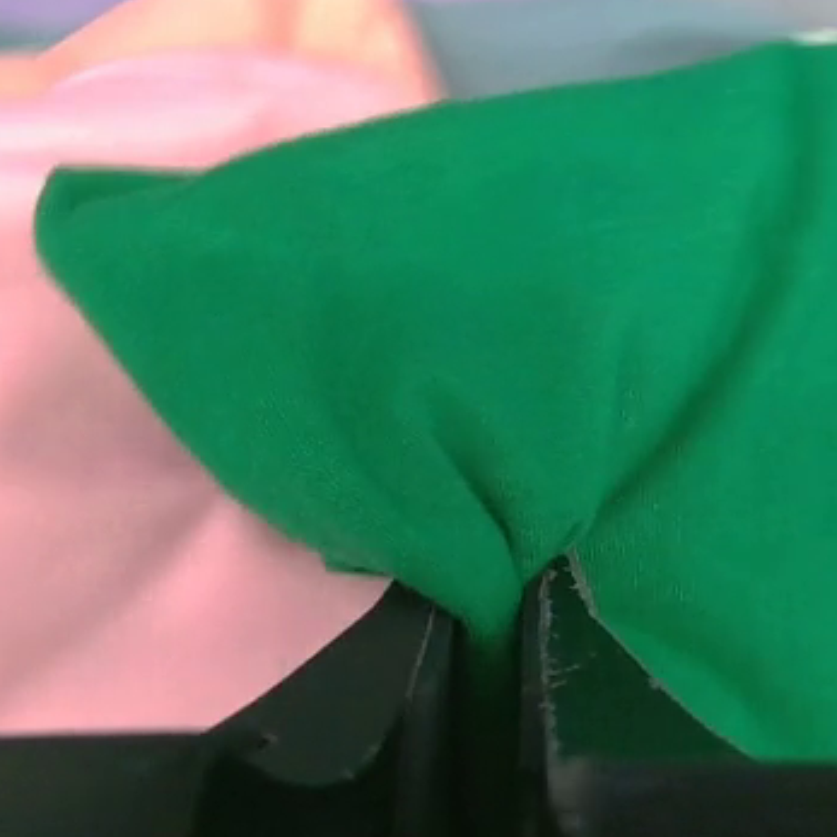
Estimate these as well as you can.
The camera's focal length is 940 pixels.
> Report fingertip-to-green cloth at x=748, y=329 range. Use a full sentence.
The Euclidean distance from the gripper fingertips to the green cloth at x=748, y=329 is 6.3 cm.
